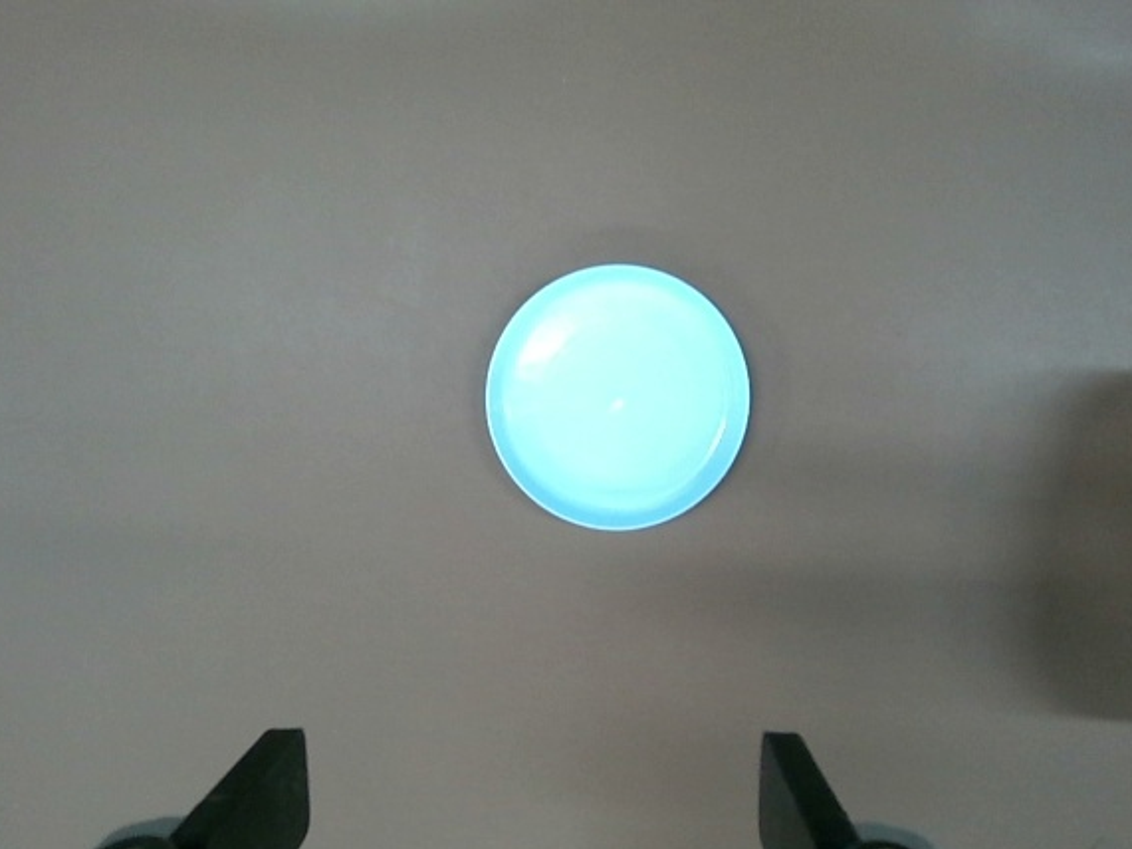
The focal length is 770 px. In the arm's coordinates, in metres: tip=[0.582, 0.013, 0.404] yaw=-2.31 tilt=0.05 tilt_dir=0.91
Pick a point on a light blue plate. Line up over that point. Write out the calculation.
Light blue plate: at (617, 377)
Spot straight below the gripper: (595, 520)
Offset right in the picture ≈ 0.017 m
Offset up in the picture ≈ 0.102 m
Picture right, in the arm's axes = (cos(yaw), sin(yaw)) = (cos(-2.31), sin(-2.31)) = (-0.674, -0.739)
Picture up, in the arm's axes = (-sin(yaw), cos(yaw)) = (0.739, -0.674)
Move = offset right * picture right + offset up * picture up = 0.017 * (-0.674, -0.739) + 0.102 * (0.739, -0.674) = (0.064, -0.081) m
Goal = tip + move = (0.582, 0.013) + (0.064, -0.081) = (0.646, -0.068) m
Distance to move = sqrt(0.064^2 + (-0.081)^2) = 0.103 m
Already lined up (within 0.02 m)? 0.103 >= 0.02, so no
